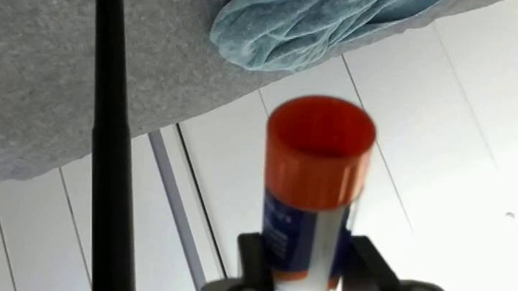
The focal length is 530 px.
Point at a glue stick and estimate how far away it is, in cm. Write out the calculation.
Pixel: (320, 128)
Edge pixels: (263, 209), (348, 230)
Span in pixels = √((348 − 263)² + (230 − 209)²) = 88 px
Actual span ≈ 2.3 cm
Depth = focal length × actual span ÷ span in pixels = 530 × 2.3 ÷ 88 = 13.9 cm
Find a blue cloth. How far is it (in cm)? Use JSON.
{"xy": [320, 7], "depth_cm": 75.6}
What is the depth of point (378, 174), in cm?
210.6
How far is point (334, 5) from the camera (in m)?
0.738
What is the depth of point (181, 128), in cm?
226.8
